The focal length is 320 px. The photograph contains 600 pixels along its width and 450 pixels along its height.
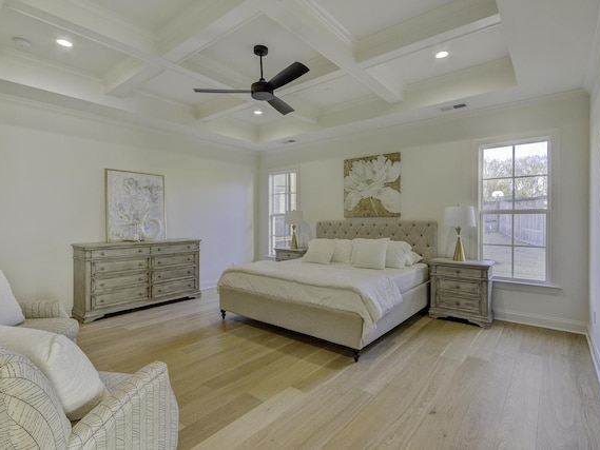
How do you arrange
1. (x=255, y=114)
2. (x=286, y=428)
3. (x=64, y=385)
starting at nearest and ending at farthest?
1. (x=64, y=385)
2. (x=286, y=428)
3. (x=255, y=114)

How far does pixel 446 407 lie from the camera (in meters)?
2.29

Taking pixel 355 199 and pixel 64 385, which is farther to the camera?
pixel 355 199

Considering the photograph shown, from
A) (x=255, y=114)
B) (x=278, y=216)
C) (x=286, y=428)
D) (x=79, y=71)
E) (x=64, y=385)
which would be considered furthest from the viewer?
(x=278, y=216)

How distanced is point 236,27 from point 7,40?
2477 millimetres

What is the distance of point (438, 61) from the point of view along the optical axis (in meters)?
3.62

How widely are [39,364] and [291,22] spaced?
2721 mm

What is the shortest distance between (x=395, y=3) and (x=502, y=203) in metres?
2.86

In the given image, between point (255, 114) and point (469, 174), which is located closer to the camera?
point (469, 174)

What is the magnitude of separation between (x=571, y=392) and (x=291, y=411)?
214 centimetres

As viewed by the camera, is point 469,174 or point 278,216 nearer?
point 469,174

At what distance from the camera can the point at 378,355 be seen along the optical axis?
3141 mm

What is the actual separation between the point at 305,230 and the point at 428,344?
10.9 feet

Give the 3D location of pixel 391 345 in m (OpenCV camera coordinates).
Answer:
(0.97, 1.27, 3.39)

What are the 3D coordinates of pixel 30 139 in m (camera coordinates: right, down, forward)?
(-3.39, -1.07, 4.05)

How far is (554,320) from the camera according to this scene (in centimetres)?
378

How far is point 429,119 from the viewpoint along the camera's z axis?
4.66 meters

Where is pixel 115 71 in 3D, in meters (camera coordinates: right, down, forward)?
(-2.21, -1.84, 3.85)

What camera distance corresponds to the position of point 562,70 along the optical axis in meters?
3.10

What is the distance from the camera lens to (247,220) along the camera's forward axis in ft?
22.4

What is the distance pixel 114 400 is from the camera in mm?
1312

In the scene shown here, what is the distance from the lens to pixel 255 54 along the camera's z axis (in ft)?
11.2

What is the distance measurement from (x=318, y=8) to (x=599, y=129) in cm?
277
